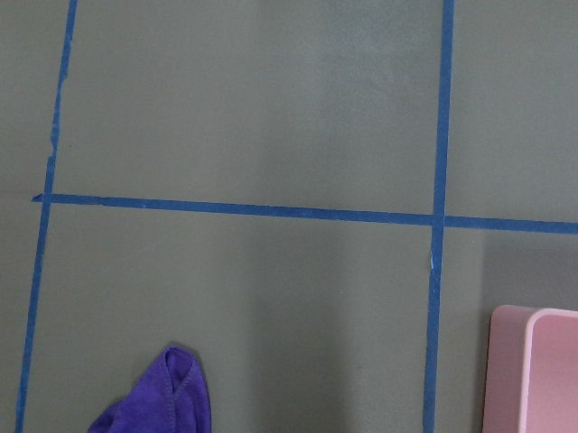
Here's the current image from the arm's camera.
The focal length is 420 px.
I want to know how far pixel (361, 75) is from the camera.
Roughly 41.0 cm.

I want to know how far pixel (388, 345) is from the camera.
Roughly 38.5 cm.

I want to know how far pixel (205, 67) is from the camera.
Roughly 43.7 cm.

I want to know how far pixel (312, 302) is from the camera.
Roughly 40.0 cm.

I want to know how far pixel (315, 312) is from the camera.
Roughly 39.8 cm.

